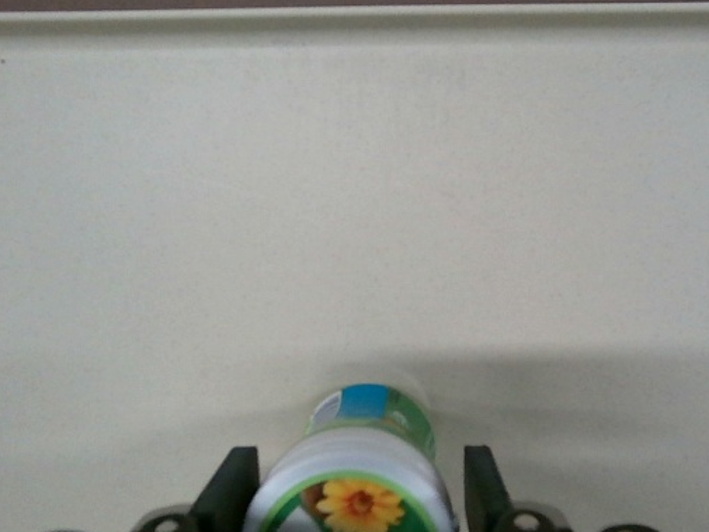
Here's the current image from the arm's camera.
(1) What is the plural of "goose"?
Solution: Geese
(2) distance from camera to pixel x=103, y=198? I need it in mm. A rough figure will do. Spell it out.
Solution: two hundred twenty-one millimetres
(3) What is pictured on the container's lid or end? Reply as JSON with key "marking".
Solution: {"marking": "yellow-orange flower"}
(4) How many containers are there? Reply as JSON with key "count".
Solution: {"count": 1}
(5) Which is closer to the camera if you compare the point located at x=354, y=531 and the cream tray located at x=362, y=152?
Solution: the point located at x=354, y=531
(6) Range to pixel x=601, y=435? I need it in mm. A rough figure will do. Spell it out.
Solution: two hundred three millimetres
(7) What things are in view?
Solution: A white container with a colourful label sits between two black gripper fingers on a pale surface with a raised edge.
(8) how far apart the point located at x=354, y=531 and pixel x=601, y=435
I need it in mm. A rough figure will do. Spell it out.
Solution: one hundred twenty-two millimetres
